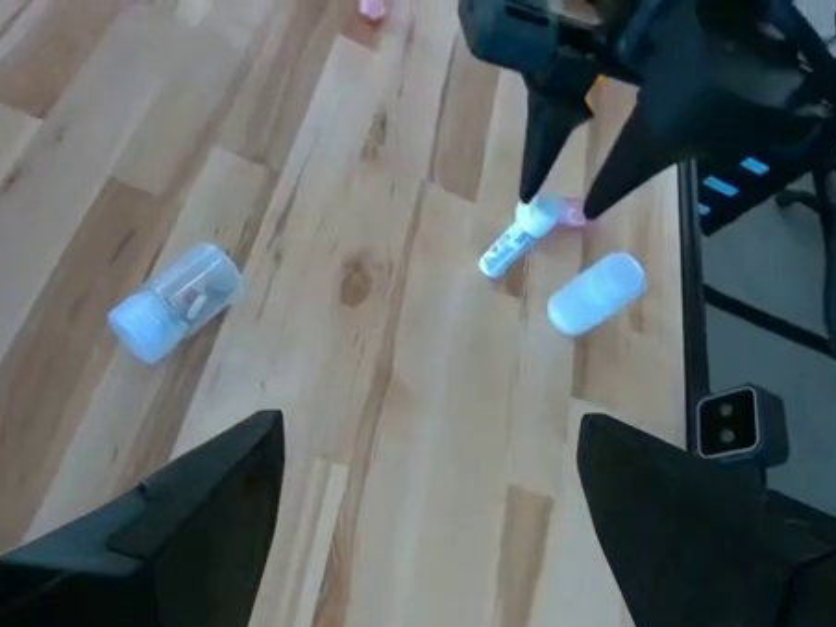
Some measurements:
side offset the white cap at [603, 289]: right by 0.12 metres
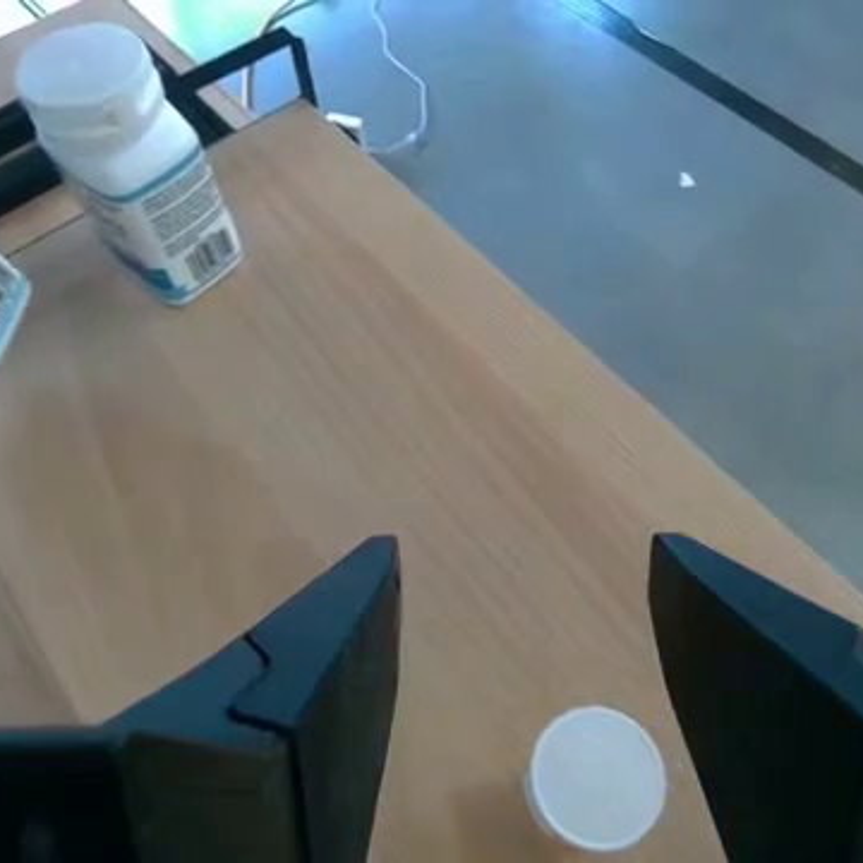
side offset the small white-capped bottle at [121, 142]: left by 0.12 metres
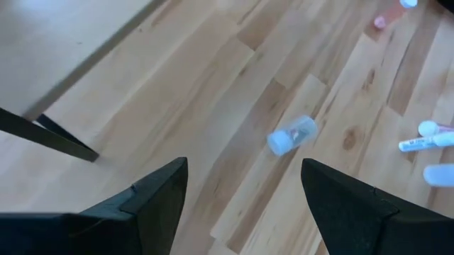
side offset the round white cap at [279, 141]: right by 0.06 metres
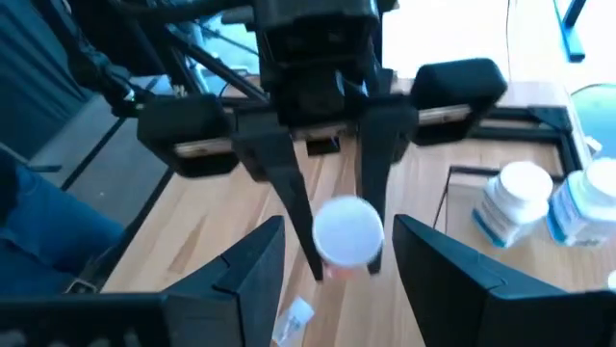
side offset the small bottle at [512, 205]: right by 0.16 metres
